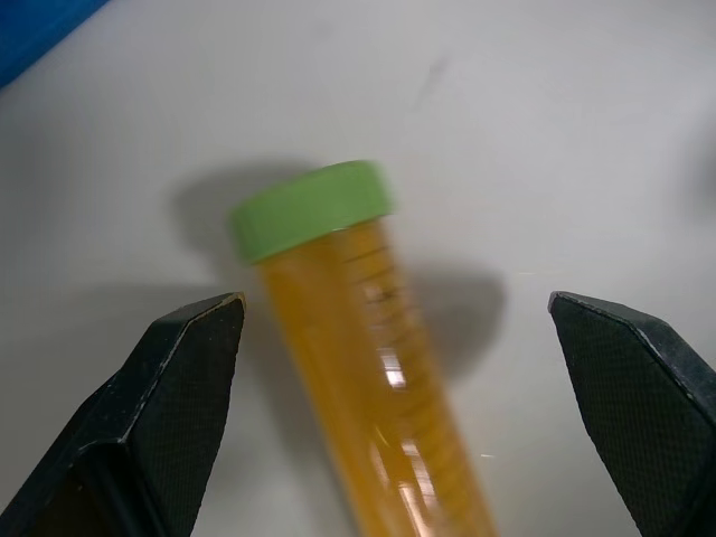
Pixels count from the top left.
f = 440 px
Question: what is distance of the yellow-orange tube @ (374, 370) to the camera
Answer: 9.5 cm from the camera.

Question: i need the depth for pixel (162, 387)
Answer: Estimated at 6.4 cm.

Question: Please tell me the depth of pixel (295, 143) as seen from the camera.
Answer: It's 11.6 cm away.

